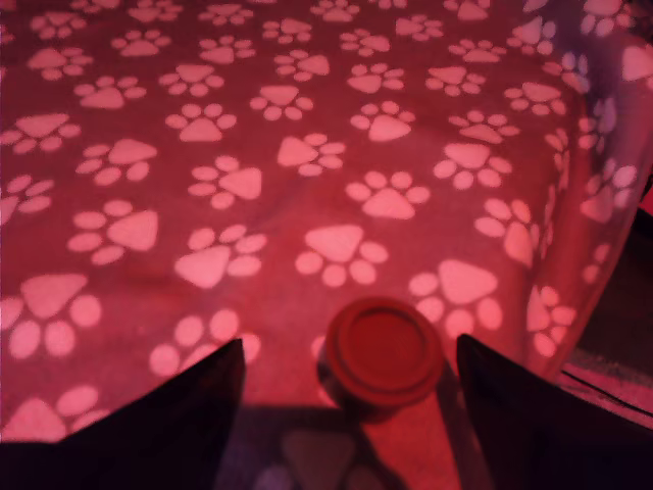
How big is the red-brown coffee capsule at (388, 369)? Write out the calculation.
Actual size: about 3.0 cm
Endpoints: (338, 313), (418, 402)
Size in pixels = sqrt((418 - 338)^2 + (402 - 313)^2) = 120 px
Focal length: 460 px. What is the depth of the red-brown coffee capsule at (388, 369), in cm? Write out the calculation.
Distance = focal length * actual size / size in pixels = 460 * 3.0 / 120 = 11.5 cm
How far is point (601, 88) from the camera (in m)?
0.247
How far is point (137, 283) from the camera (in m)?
0.159
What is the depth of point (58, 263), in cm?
16.1
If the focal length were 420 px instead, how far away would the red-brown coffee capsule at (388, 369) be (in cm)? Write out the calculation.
Distance = focal length * actual size / size in pixels = 420 * 3.0 / 120 = 10.5 cm
